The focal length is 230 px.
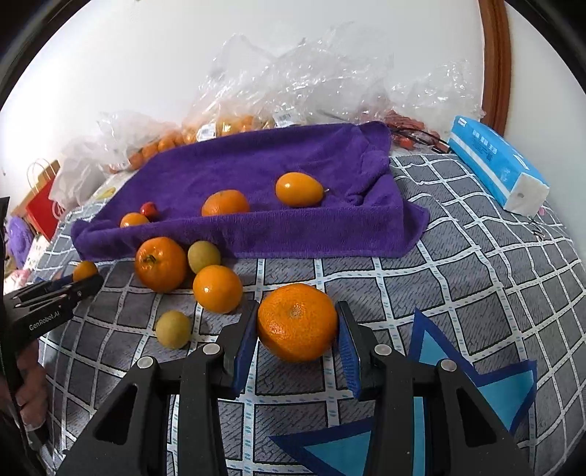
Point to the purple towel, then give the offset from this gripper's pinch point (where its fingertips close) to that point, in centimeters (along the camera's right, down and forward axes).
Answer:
[275,161], offset (-2.9, -15.0, 14.6)

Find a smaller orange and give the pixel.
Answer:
(134, 220)

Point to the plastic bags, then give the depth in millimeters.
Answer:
(227, 126), 353 millimeters

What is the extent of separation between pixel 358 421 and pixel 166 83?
647 millimetres

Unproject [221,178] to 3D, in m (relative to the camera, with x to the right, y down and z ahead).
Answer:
(-0.095, -0.089, 0.265)

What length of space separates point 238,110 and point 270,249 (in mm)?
345

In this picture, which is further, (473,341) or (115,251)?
(115,251)

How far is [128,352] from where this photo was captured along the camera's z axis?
0.12 m

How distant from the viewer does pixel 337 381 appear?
101mm

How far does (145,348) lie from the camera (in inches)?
4.75

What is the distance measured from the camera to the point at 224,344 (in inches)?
3.05

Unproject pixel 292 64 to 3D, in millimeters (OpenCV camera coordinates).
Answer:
(-9, -325, 299)

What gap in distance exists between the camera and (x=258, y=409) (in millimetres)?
93

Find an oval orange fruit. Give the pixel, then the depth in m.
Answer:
(299, 189), 0.187 m

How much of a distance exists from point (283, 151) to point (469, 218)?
246mm

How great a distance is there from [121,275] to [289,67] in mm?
406

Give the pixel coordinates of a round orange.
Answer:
[225, 203]

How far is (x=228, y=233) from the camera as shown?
0.16 m

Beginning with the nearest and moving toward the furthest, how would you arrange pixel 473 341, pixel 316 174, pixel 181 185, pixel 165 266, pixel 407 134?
1. pixel 473 341
2. pixel 165 266
3. pixel 316 174
4. pixel 181 185
5. pixel 407 134

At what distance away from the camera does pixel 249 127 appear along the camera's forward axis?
360 mm

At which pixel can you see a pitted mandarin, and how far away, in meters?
[297,322], 0.093 meters

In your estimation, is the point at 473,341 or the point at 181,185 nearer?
the point at 473,341

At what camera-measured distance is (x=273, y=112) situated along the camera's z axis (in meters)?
0.34
